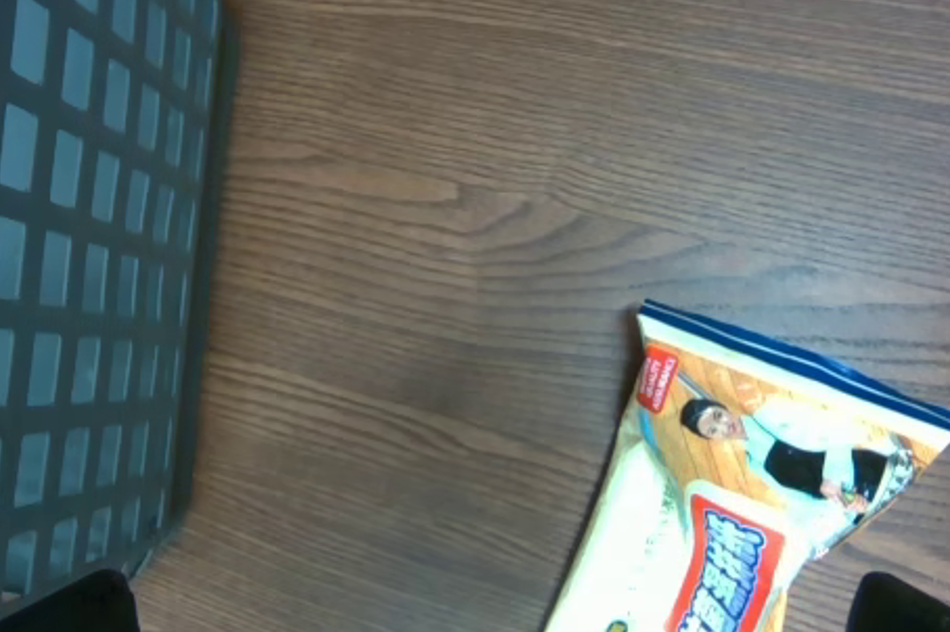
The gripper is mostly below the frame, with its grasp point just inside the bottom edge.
**Question:** Is the separation between the bag at (773, 448) and the tool tip below 50 cm? (Y/N)
**Answer:** Y

